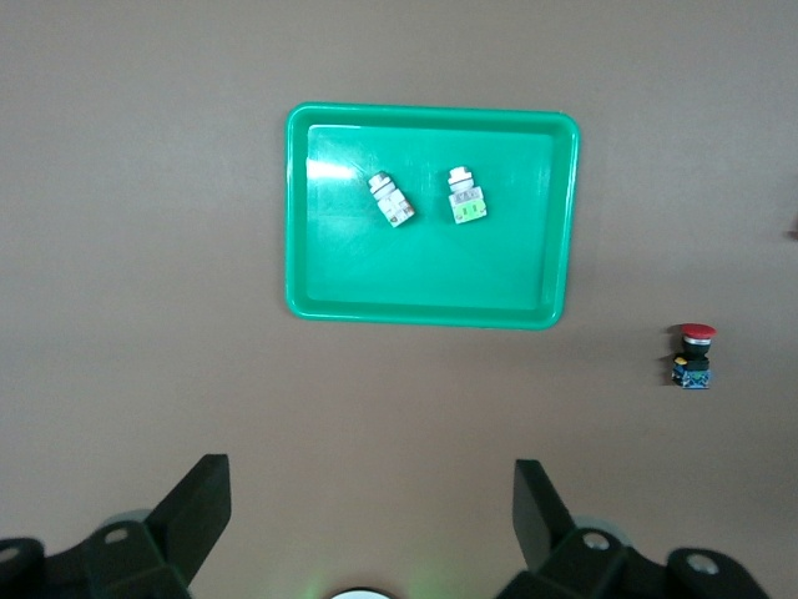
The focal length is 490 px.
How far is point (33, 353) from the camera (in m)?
0.631
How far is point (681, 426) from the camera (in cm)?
64.2
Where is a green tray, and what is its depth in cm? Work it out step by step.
Pixel: (491, 271)
Endpoints: (287, 209), (570, 222)
Size in pixels = sqrt((570 - 287)^2 + (222 - 209)^2) = 283 px
Physical size ≈ 33.5 cm
Distance = focal length * physical size / size in pixels = 490 * 33.5 / 283 = 58.0 cm
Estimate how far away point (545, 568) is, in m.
0.096
